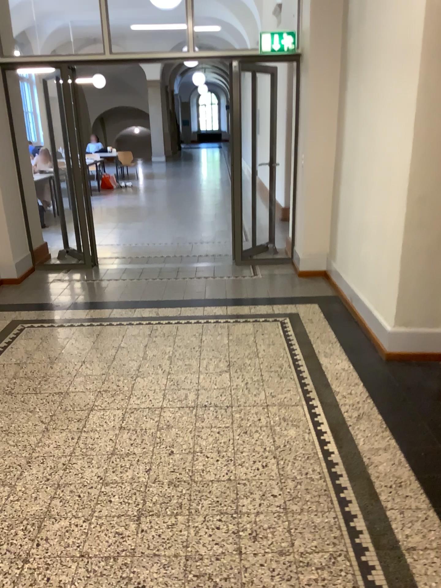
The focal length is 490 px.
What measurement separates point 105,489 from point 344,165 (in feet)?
11.5

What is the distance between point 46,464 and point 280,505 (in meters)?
1.13

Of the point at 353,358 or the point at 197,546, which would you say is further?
the point at 353,358

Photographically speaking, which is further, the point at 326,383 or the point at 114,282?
the point at 114,282

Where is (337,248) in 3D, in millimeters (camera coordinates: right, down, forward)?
(1148, -384, 4750)

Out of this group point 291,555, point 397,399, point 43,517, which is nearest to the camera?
point 291,555

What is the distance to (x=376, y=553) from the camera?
1.82 m

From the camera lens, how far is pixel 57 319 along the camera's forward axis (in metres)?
4.11

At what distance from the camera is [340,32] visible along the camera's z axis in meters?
4.43

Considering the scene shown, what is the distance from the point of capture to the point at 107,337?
374cm

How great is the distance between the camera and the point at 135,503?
6.86 feet

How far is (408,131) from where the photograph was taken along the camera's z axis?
9.34 feet

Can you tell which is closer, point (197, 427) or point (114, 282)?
point (197, 427)

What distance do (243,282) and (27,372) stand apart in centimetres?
233

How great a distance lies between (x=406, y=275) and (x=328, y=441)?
124 centimetres

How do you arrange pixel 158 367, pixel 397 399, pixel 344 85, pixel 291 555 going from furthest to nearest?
1. pixel 344 85
2. pixel 158 367
3. pixel 397 399
4. pixel 291 555

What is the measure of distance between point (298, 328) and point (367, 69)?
2034 mm

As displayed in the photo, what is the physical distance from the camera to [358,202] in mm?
3969

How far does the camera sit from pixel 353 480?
2.19 meters

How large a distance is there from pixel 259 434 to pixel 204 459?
0.34 m

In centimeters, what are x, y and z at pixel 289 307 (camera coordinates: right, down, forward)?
(61, 18, 427)

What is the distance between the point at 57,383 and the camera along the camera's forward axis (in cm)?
308

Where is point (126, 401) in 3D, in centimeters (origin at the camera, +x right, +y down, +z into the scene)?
(-55, 67, 286)
